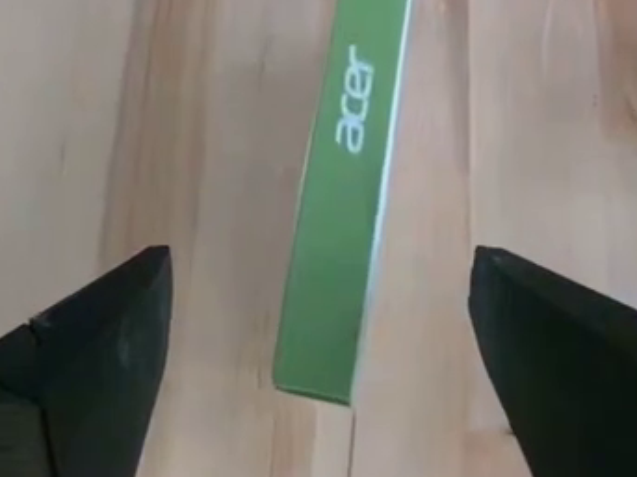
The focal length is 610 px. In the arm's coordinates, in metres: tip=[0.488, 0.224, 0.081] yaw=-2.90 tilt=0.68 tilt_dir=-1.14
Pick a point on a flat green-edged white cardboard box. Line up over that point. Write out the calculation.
Flat green-edged white cardboard box: pixel (348, 140)
Going straight down, the gripper lands at: (335, 280)
Offset right in the picture ≈ 0.003 m
Offset up in the picture ≈ 0.027 m
Picture right, in the arm's axes = (cos(yaw), sin(yaw)) = (cos(-2.90), sin(-2.90)) = (-0.971, -0.239)
Picture up, in the arm's axes = (-sin(yaw), cos(yaw)) = (0.239, -0.971)
Move = offset right × picture right + offset up × picture up = 0.003 × (-0.971, -0.239) + 0.027 × (0.239, -0.971) = (0.004, -0.027) m
Goal = tip + move = (0.488, 0.224) + (0.004, -0.027) = (0.492, 0.197) m
Distance to move = √(0.004² + (-0.027)²) = 0.027 m
Lined up to begin with (within 0.02 m)? 0.027 ≥ 0.02, so no
